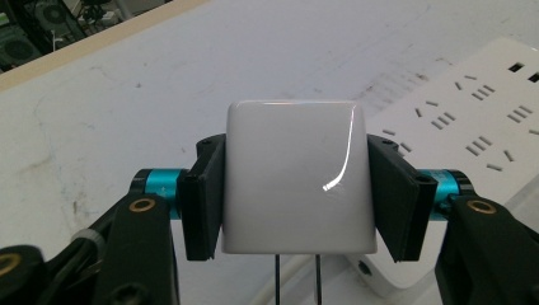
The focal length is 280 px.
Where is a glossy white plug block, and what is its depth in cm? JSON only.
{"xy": [298, 201], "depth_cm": 7.9}
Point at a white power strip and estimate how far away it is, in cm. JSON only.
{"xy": [463, 123], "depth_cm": 17.8}
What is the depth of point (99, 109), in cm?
25.8
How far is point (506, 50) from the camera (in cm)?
21.2
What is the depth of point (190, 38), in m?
0.309
